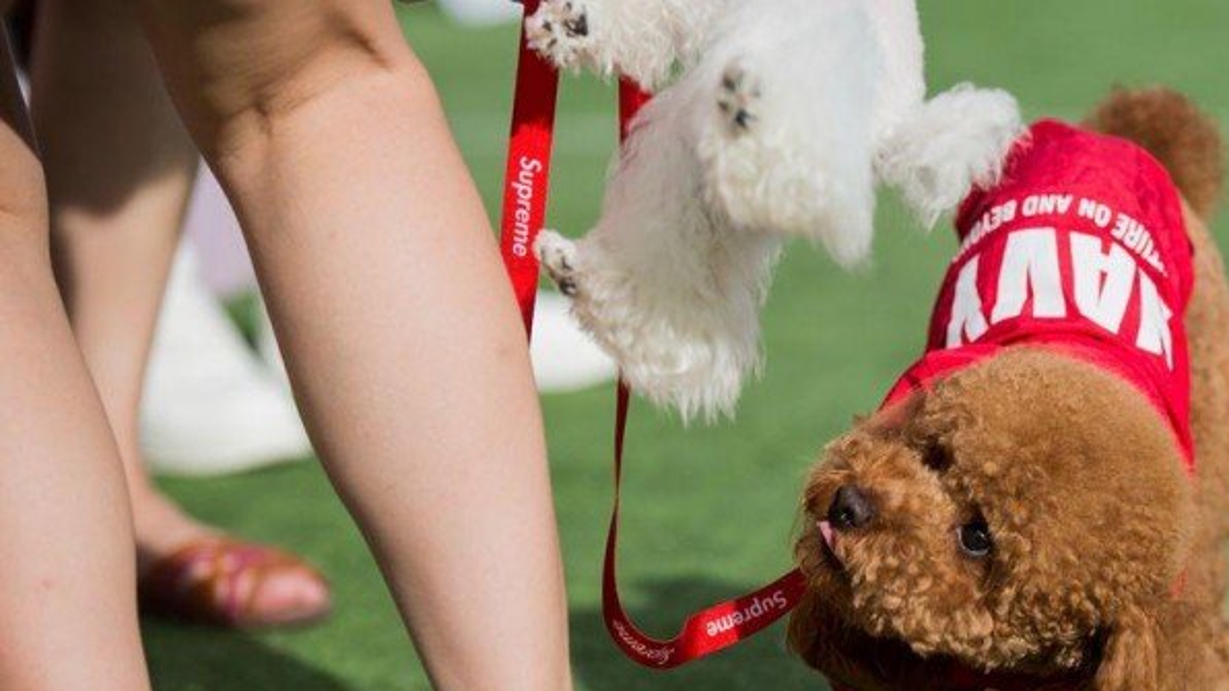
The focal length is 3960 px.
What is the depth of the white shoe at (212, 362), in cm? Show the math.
Edges: (185, 242), (270, 465)
Actual size across the line of sight ≈ 15.9 cm
Size in pixels = √((270 − 185)² + (465 − 242)²) = 239 px
Depth = focal length × actual size ÷ size in pixels = 3960 × 15.9 ÷ 239 = 263.4 cm
